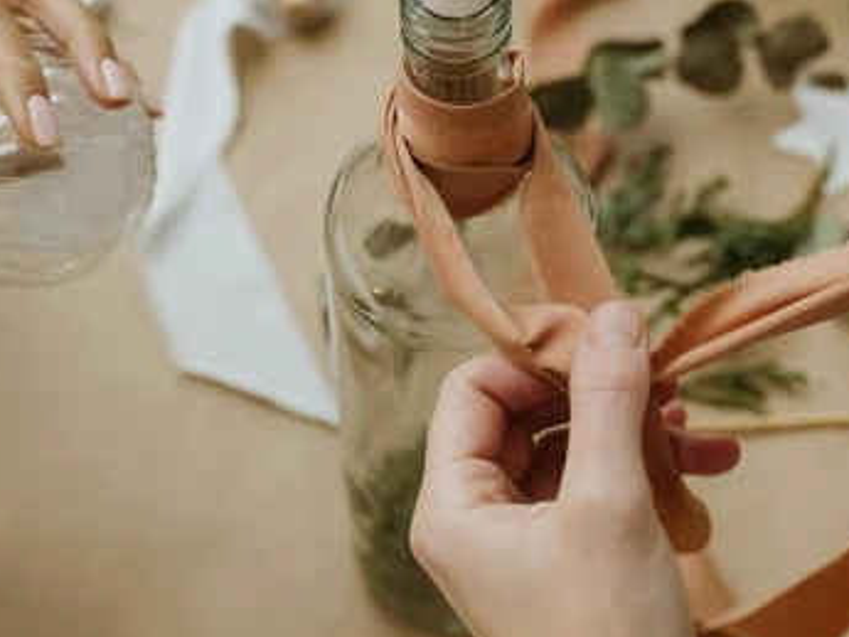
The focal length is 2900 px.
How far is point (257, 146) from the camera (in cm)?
124.5
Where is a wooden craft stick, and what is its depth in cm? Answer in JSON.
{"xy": [830, 421], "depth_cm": 115.1}
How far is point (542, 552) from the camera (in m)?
0.889
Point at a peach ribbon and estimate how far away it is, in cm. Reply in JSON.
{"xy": [705, 335], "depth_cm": 94.1}
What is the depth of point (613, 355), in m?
0.909
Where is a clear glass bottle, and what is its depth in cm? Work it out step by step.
Pixel: (409, 306)
Edge pixels: (375, 596), (449, 20)
Apparent size = √((449 − 375)² + (596 − 20)²) = 581 px
Physical size ≈ 20.3 cm
Depth = focal length × physical size / apparent size = 2900 × 20.3 / 581 = 101.3 cm
